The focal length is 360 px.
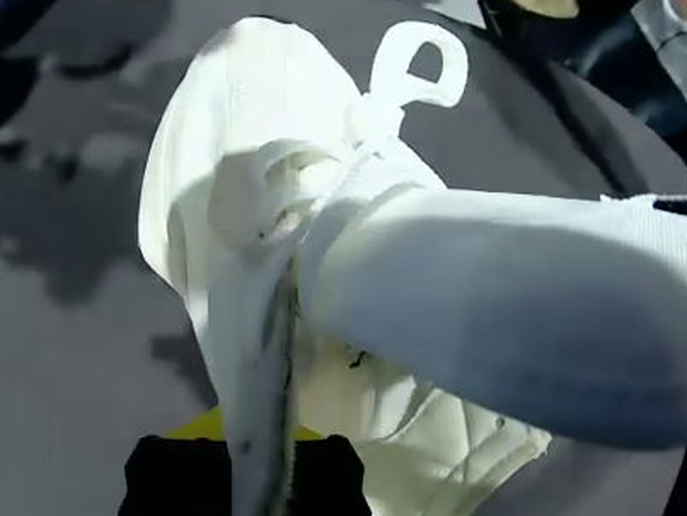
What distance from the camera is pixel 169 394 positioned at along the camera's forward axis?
0.687ft

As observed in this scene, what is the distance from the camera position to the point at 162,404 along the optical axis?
8.15 inches

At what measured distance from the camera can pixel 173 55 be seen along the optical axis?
250mm

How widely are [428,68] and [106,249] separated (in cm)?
31.6

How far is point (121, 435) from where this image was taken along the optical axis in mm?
195

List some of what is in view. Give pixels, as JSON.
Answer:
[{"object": "shoe", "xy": [444, 292]}]

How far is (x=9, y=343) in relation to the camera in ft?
0.597

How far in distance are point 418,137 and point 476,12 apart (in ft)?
2.122

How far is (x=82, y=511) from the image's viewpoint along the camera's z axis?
0.173 meters

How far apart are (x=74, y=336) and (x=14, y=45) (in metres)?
0.337

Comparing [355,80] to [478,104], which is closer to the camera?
[355,80]

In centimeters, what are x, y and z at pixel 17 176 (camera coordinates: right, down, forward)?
(-26.3, -7.5, 20.3)

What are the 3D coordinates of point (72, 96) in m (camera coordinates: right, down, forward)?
(-0.224, -0.148, 0.224)

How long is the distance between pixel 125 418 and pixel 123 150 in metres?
0.201

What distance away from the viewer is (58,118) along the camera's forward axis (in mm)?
219

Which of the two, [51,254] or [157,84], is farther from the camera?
[157,84]

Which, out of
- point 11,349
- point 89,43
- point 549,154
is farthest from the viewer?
point 549,154

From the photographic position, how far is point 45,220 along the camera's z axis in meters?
0.205
